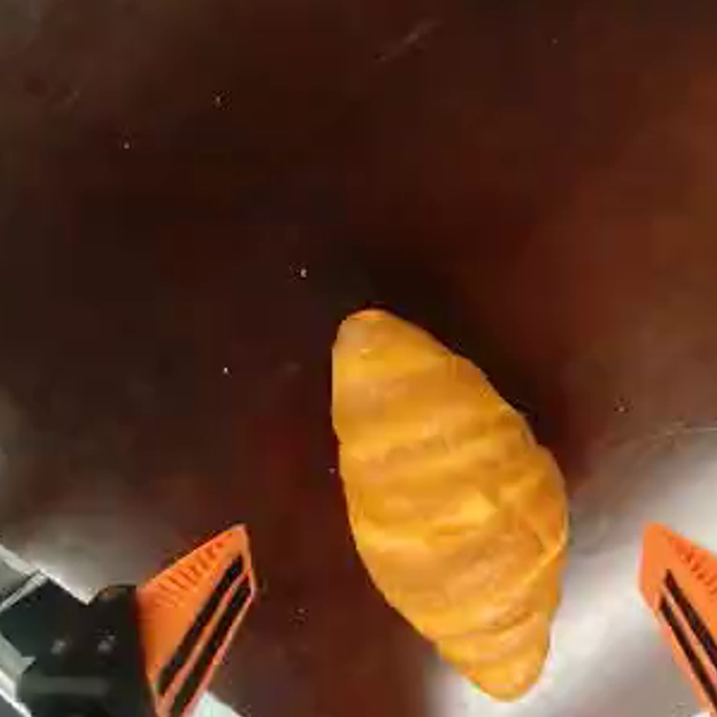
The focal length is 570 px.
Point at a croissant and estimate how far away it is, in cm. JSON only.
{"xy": [452, 488], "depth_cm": 16.1}
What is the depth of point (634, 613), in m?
0.223
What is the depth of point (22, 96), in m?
0.165
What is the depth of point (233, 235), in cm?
17.8
